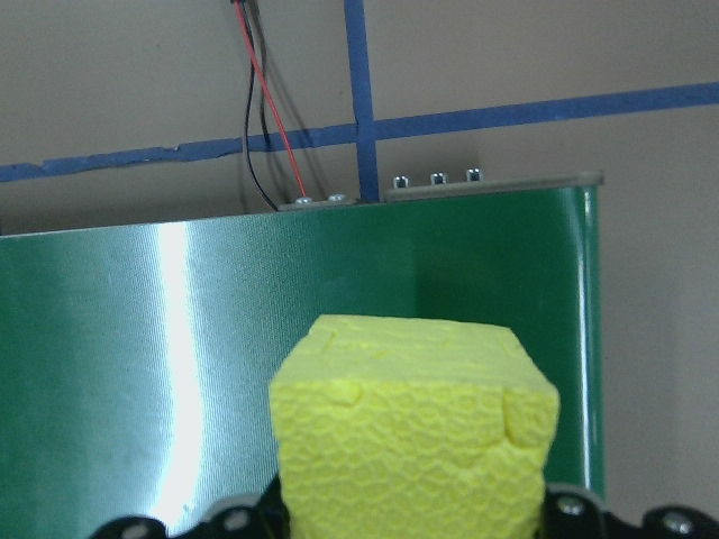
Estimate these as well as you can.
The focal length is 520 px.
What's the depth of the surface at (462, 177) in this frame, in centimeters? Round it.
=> 26 centimeters
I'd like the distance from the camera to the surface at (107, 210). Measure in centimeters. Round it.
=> 30 centimeters
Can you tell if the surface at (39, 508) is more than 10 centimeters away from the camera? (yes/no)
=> yes
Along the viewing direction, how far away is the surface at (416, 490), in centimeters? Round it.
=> 11 centimeters
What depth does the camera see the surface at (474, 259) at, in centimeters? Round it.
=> 19 centimeters
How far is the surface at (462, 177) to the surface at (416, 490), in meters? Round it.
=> 0.18 meters
